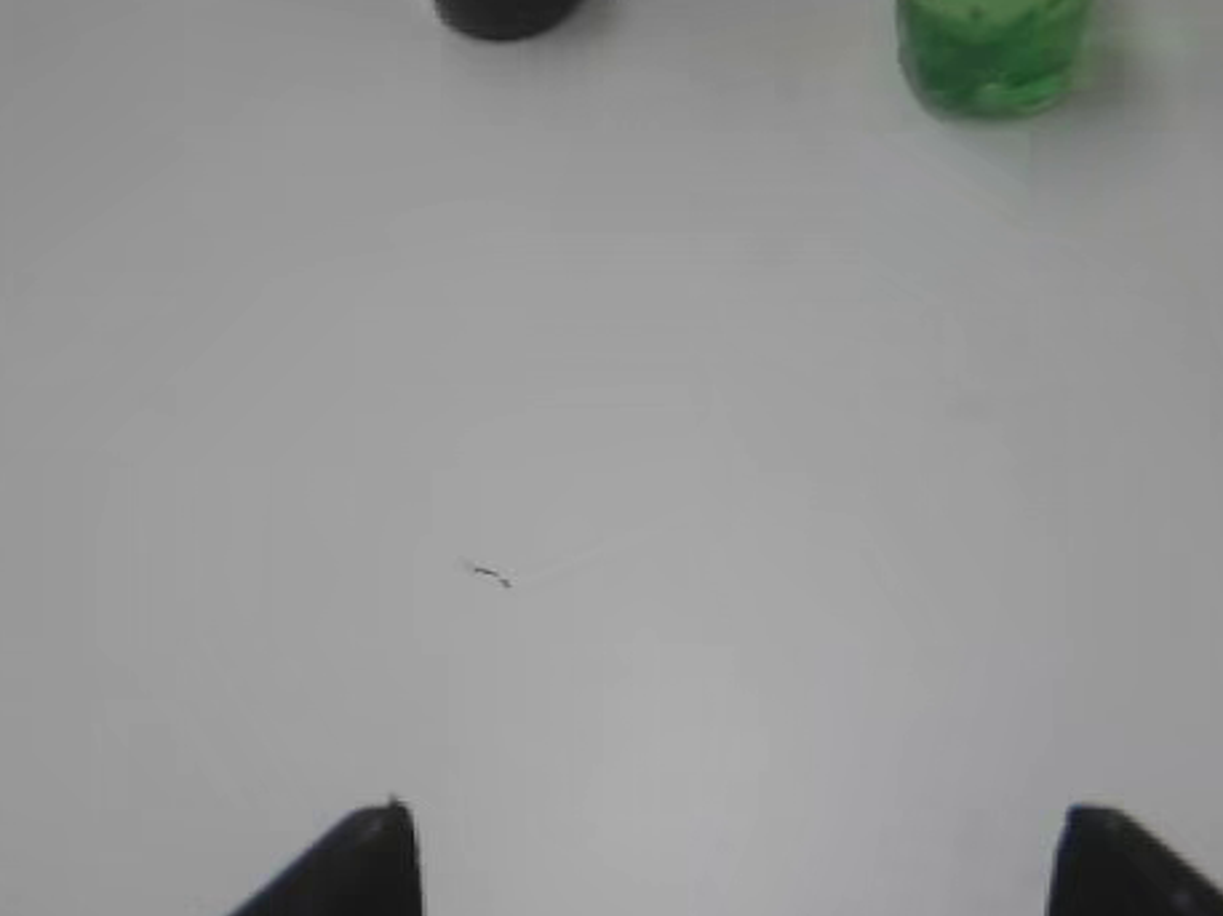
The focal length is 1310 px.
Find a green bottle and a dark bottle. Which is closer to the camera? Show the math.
Green bottle: pixel (992, 22), depth ≈ 38.6 cm
Dark bottle: pixel (516, 6), depth ≈ 45.1 cm
Compare the depths: 38.6 < 45.1
Closer to the camera: green bottle
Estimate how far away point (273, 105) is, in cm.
46.1
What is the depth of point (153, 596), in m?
0.383
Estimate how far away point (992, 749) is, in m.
0.343
